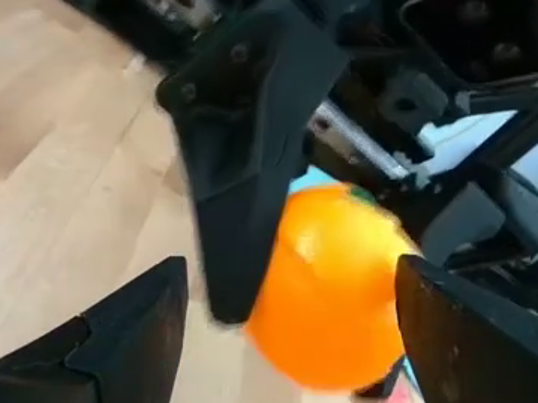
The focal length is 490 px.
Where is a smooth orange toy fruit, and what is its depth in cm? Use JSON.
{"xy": [322, 322], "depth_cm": 11.9}
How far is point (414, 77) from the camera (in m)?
0.16
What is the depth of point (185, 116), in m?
0.16
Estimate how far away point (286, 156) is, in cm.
13.0
